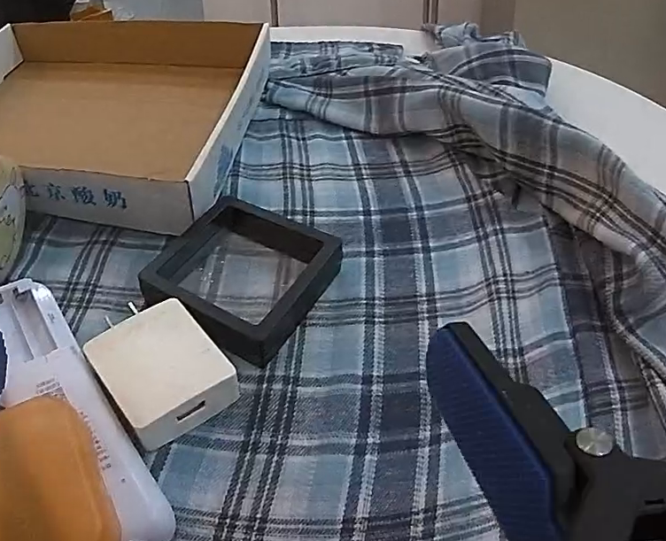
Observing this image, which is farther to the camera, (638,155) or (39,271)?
(638,155)

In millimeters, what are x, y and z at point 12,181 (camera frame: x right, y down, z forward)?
(-157, -40, 233)

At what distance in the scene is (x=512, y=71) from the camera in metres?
0.35

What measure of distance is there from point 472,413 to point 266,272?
0.18 m

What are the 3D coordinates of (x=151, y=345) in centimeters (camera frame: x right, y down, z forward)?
(-7.0, 3.1, 20.6)

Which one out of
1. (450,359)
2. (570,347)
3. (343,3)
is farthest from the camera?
(343,3)

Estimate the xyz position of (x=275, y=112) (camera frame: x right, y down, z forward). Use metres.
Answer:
(-0.038, -0.110, 0.365)

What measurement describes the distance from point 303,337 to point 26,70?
14.00 inches

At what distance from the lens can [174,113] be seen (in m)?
0.35

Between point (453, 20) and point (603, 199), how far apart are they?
1.59m

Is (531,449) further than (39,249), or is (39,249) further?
(39,249)

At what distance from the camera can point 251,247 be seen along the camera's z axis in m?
0.28

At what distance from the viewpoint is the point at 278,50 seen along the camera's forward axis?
17.14 inches

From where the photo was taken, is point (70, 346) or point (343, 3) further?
point (343, 3)

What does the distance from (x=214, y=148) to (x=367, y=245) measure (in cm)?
9.4

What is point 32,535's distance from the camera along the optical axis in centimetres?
13.3

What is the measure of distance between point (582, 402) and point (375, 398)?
0.299 feet

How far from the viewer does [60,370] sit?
0.20 metres

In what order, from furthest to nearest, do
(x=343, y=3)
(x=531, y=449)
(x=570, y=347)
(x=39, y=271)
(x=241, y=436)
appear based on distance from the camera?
(x=343, y=3) > (x=39, y=271) > (x=570, y=347) > (x=241, y=436) > (x=531, y=449)

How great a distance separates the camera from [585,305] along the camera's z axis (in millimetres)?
248

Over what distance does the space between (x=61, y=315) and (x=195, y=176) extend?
0.305 feet

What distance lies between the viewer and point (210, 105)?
0.36m

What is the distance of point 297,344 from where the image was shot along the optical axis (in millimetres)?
237
